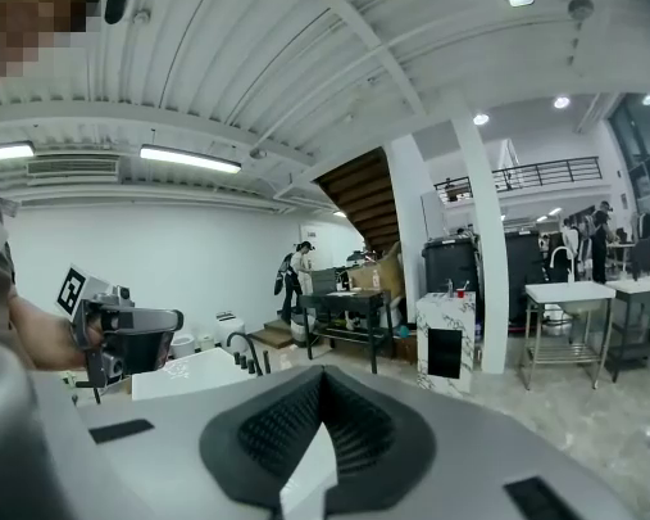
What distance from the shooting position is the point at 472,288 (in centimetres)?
171.6

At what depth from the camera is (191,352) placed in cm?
212.7

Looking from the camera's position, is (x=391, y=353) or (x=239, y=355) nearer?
(x=239, y=355)

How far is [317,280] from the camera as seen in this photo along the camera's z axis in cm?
297.4

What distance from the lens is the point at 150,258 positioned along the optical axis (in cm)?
232.5

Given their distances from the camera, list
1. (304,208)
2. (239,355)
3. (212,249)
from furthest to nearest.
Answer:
(304,208) → (212,249) → (239,355)

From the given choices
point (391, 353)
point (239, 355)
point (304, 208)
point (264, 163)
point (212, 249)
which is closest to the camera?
point (239, 355)

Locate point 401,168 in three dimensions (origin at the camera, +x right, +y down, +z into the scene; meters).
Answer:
(1.016, -1.215, 2.358)

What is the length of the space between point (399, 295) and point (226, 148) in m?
2.91

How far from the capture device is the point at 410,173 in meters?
2.69

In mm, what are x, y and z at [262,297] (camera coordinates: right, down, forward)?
(-1238, 728, 3654)

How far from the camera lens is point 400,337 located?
6.510 ft

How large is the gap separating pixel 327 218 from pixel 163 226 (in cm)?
392.9

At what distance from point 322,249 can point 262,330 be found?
2.57 metres

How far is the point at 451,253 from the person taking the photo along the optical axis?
1837 millimetres

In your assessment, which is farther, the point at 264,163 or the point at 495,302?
the point at 264,163

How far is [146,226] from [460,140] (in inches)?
163.84

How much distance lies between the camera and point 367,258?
9.895ft

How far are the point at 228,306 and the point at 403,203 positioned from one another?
3.16 metres

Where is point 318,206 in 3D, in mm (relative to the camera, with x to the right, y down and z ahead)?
(-138, -1171, 4129)

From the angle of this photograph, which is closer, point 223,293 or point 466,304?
point 466,304

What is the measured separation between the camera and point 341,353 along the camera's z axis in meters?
2.36

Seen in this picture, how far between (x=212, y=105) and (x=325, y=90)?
3.655 ft
